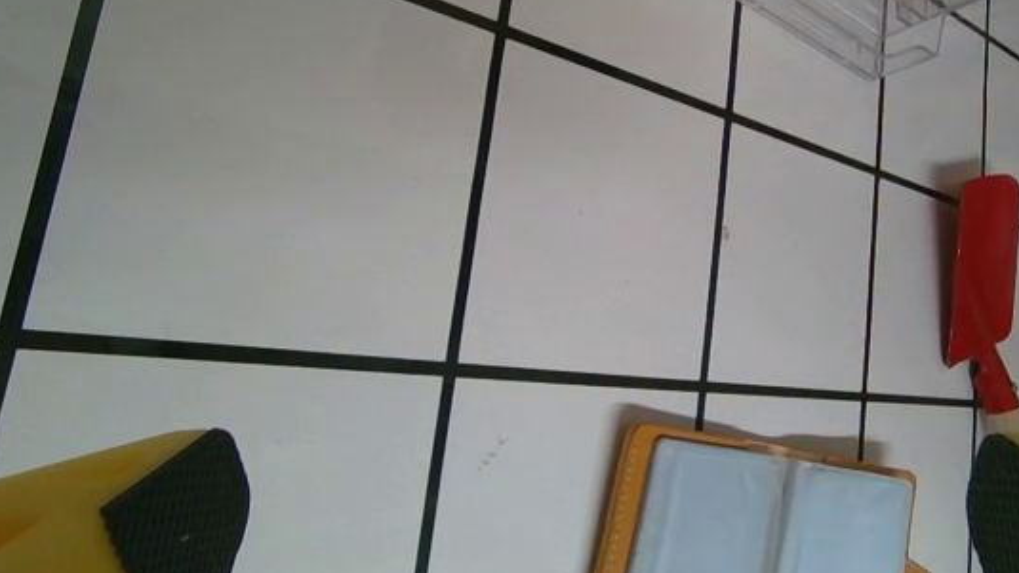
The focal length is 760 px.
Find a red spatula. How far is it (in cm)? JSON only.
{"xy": [991, 198], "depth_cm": 37.1}
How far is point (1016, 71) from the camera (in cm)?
43.8
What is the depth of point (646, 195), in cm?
25.6
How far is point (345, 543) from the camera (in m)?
0.19
